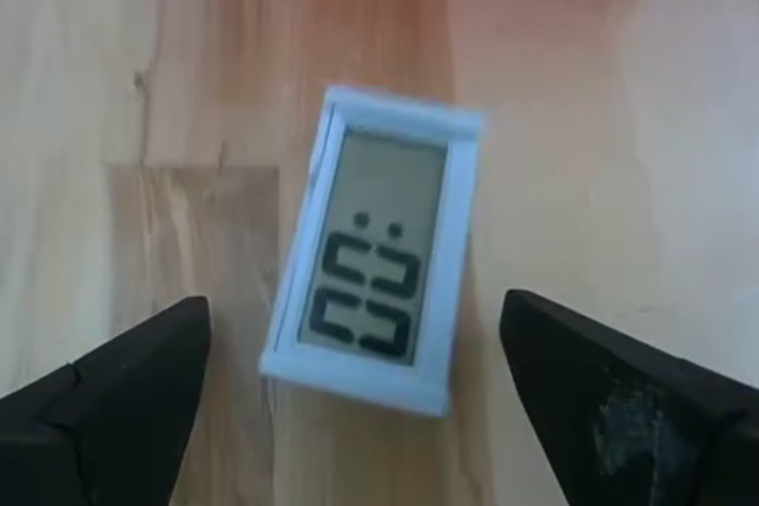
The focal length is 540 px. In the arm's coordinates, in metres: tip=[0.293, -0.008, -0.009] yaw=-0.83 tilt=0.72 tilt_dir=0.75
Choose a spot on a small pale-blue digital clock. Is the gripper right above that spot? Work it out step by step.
Small pale-blue digital clock: at (379, 271)
Spot straight below the gripper: (362, 312)
Gap right in the picture: about 0.003 m
Gap up in the picture: about 0.007 m
Picture right, in the arm's axes = (cos(yaw), sin(yaw)) = (cos(-0.83), sin(-0.83)) = (0.675, -0.738)
Picture up, in the arm's axes = (-sin(yaw), cos(yaw)) = (0.738, 0.675)
Move = gap right * picture right + gap up * picture up = 0.003 * (0.675, -0.738) + 0.007 * (0.738, 0.675) = (0.007, 0.003) m
Target = tip + move = (0.293, -0.008) + (0.007, 0.003) = (0.300, -0.005) m
Distance to move = sqrt(0.007^2 + 0.003^2) = 0.008 m
Lined up (within 0.02 m)? 0.008 < 0.02, so yes
